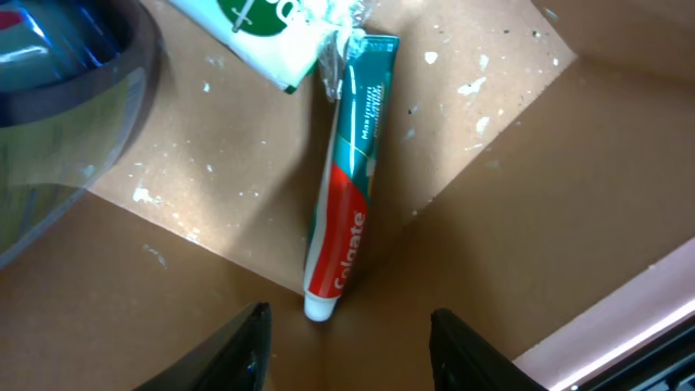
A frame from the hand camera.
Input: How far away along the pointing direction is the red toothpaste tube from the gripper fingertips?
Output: 61 mm
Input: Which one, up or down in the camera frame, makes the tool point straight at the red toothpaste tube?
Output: Up
